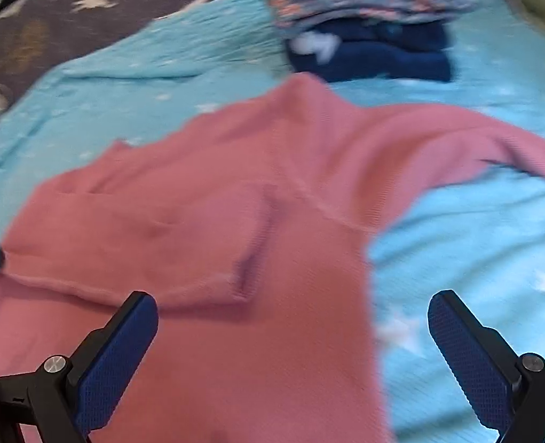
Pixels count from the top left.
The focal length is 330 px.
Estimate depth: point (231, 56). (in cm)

62.9 centimetres

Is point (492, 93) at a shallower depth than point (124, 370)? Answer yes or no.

no

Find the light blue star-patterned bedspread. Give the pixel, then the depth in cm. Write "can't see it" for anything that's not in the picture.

(505, 251), 16.2 centimetres

